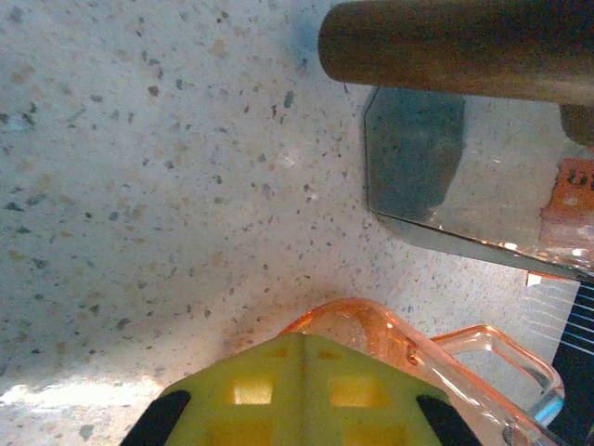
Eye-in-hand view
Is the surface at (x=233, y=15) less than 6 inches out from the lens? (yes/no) yes
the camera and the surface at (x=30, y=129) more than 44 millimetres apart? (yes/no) yes
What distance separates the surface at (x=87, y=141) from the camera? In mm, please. about 77 millimetres
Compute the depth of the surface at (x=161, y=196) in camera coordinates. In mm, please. about 90 millimetres
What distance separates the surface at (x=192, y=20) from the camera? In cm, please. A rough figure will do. about 8 centimetres
